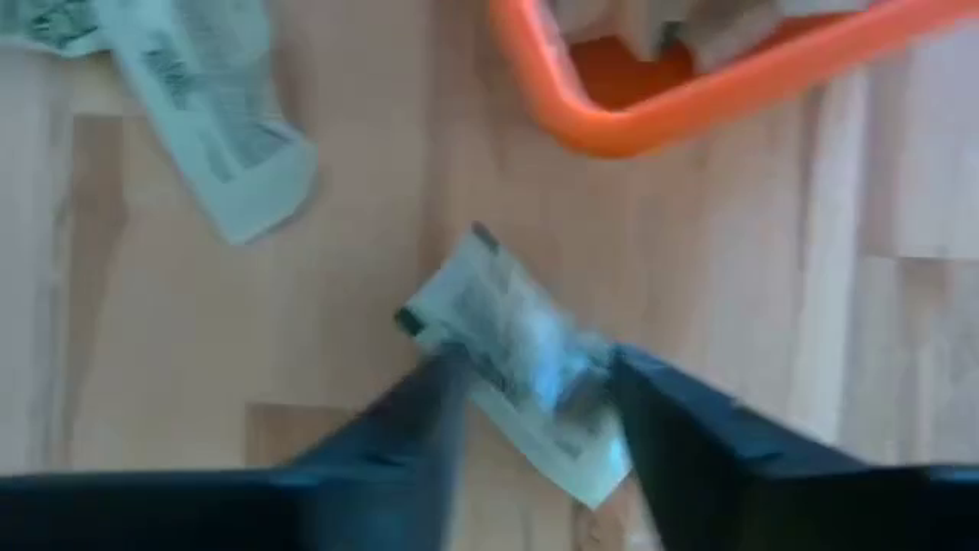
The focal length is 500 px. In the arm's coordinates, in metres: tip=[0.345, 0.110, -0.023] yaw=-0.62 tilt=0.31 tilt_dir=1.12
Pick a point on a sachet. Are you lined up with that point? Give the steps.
Sachet: pixel (485, 329)
Going straight down, the gripper lands at: (545, 362)
Offset right in the picture ≈ -0.012 m
Offset up in the picture ≈ 0.010 m
Picture right, in the arm's axes = (cos(yaw), sin(yaw)) = (cos(-0.62), sin(-0.62)) = (0.814, -0.581)
Picture up, in the arm's axes = (-sin(yaw), cos(yaw)) = (0.581, 0.814)
Move = offset right × picture right + offset up × picture up = -0.012 × (0.814, -0.581) + 0.010 × (0.581, 0.814) = (-0.004, 0.015) m
Goal = tip + move = (0.345, 0.110) + (-0.004, 0.015) = (0.341, 0.125) m
Distance to move = √((-0.004)² + 0.015²) = 0.016 m
Lined up (within 0.02 m)? 0.016 < 0.02, so yes
